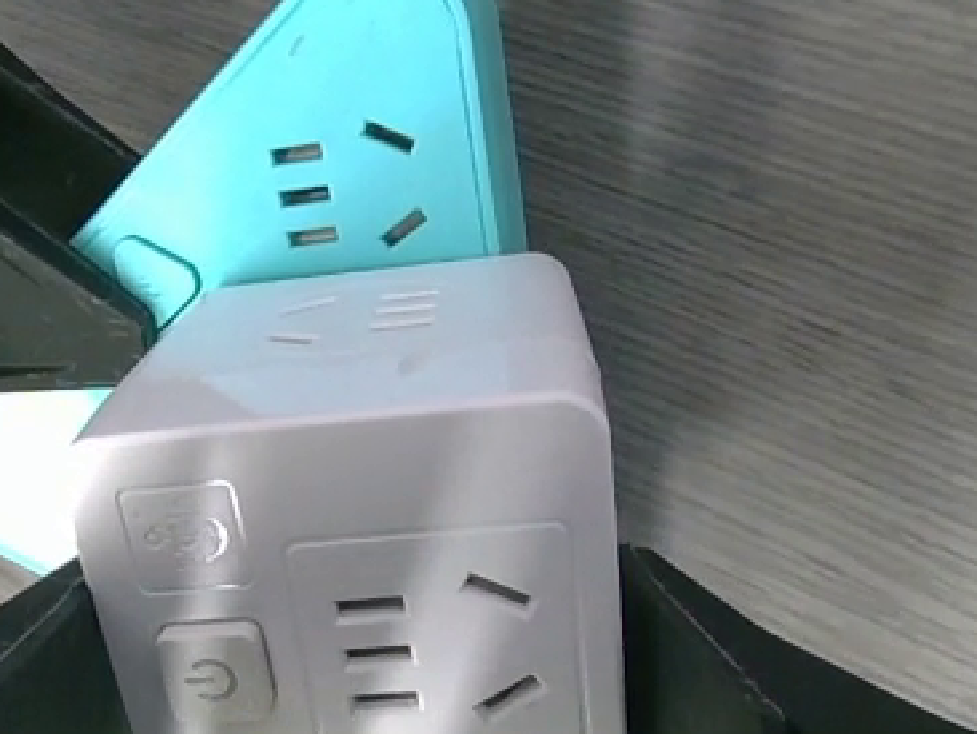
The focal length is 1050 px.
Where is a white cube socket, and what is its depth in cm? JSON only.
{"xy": [348, 524], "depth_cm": 10.9}
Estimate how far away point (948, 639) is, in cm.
19.3
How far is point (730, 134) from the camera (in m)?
0.184
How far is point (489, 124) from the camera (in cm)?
14.9
